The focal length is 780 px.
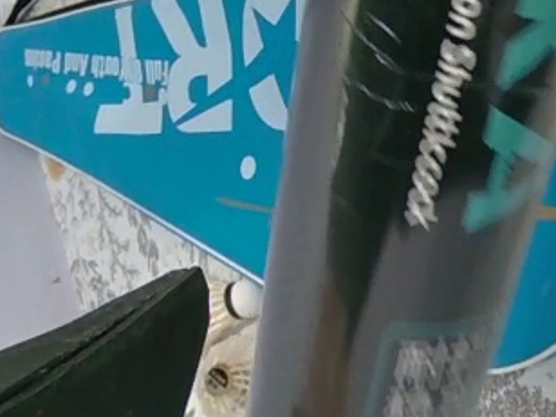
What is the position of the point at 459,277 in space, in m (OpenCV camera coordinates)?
(0.042, 0.016, 0.177)

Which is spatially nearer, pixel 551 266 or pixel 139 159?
pixel 551 266

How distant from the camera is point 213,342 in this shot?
0.578 meters

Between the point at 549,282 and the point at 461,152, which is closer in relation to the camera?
the point at 461,152

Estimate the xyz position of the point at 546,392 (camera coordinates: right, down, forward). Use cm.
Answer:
(13.7, 9.5, 38.1)

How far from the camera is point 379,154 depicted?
0.549 feet

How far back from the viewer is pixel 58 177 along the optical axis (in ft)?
2.579

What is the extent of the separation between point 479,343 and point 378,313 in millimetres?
29

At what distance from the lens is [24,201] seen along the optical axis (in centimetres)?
81.0

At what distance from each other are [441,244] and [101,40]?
1.837ft

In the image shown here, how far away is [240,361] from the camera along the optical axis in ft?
1.857

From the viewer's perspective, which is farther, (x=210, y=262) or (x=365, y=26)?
(x=210, y=262)

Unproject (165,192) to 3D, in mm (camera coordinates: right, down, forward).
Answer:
(-82, -12, 617)

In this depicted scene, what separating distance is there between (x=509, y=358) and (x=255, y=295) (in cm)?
20.8

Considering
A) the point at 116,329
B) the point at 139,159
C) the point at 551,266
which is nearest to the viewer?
the point at 116,329

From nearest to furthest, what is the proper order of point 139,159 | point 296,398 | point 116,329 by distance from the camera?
point 116,329 < point 296,398 < point 139,159

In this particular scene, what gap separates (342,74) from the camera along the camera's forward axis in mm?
168

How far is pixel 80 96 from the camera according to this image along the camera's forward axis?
705 millimetres

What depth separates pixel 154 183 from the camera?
0.628 meters

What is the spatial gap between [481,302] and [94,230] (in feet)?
1.942

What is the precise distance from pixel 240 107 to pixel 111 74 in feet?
0.565

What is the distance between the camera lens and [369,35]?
16.1 centimetres
